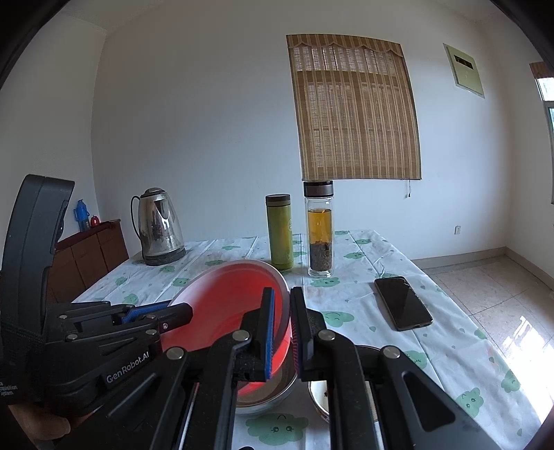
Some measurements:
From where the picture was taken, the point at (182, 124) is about 1.65 m away.
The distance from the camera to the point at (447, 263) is 1.85 m.
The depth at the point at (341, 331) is 0.31 m.
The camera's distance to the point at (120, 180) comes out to 1.87 m.
